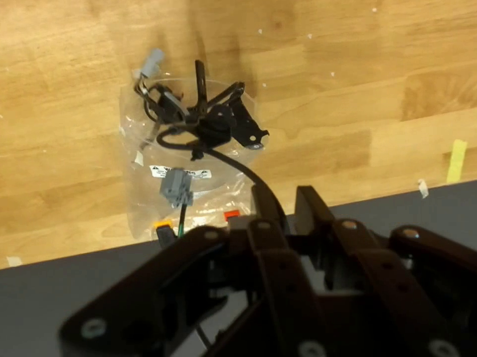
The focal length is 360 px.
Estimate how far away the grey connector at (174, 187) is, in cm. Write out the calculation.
True span: about 5.0 cm
Edge pixels: (160, 189), (190, 186)
Span in pixels = sqrt((190 - 160)^2 + (189 - 186)^2) = 30 px
Depth = focal length * true span / span in pixels = 360 * 5.0 / 30 = 60.0 cm
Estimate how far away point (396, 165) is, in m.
0.640
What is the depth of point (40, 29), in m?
0.489
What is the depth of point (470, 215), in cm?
98.4
